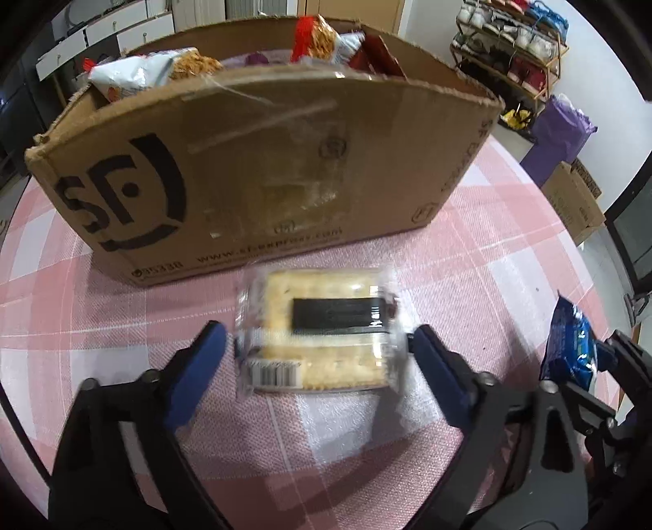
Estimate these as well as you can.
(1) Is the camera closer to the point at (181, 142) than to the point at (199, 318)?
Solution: yes
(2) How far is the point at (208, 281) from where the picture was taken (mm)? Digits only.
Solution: 128
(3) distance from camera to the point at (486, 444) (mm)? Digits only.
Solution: 43
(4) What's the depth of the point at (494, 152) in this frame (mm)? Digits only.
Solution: 235
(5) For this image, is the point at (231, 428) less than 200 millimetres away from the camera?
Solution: yes
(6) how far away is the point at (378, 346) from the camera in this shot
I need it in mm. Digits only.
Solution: 116
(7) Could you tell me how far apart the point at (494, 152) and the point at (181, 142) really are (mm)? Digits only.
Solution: 325
